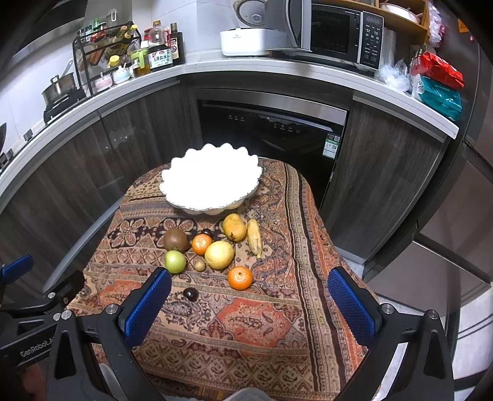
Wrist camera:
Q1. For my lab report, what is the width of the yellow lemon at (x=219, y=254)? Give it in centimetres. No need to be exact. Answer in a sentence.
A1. The estimated width of the yellow lemon at (x=219, y=254) is 5 centimetres.

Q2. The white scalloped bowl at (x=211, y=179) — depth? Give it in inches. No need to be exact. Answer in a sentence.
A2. The distance between the lens and the white scalloped bowl at (x=211, y=179) is 22 inches.

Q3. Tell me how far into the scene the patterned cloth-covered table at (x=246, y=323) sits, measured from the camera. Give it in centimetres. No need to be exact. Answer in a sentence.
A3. Looking through the camera, the patterned cloth-covered table at (x=246, y=323) is about 30 centimetres away.

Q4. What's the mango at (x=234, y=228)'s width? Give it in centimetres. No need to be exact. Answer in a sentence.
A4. Side to side, the width of the mango at (x=234, y=228) is about 5 centimetres.

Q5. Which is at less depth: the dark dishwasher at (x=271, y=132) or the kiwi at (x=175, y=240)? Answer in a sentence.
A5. For the dark dishwasher at (x=271, y=132) versus the kiwi at (x=175, y=240), closer to the camera is the kiwi.

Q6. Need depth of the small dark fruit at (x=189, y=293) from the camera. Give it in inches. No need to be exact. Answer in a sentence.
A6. In this image, the depth of the small dark fruit at (x=189, y=293) is roughly 13 inches.

